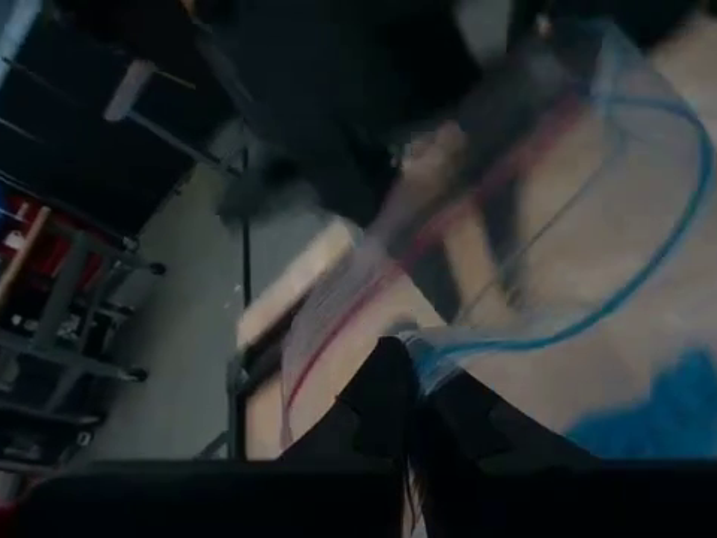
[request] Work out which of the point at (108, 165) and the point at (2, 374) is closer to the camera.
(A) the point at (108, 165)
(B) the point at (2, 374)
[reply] (B)
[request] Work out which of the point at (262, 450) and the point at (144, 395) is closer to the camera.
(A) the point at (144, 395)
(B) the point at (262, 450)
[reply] (B)
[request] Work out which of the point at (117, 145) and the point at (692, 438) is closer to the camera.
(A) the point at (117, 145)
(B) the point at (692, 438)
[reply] (B)
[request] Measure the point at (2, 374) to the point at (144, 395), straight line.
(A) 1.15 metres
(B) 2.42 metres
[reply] (A)
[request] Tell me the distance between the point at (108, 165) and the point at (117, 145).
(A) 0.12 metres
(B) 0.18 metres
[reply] (B)
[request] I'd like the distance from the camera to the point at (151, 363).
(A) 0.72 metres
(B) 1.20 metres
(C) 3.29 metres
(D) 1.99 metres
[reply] (C)
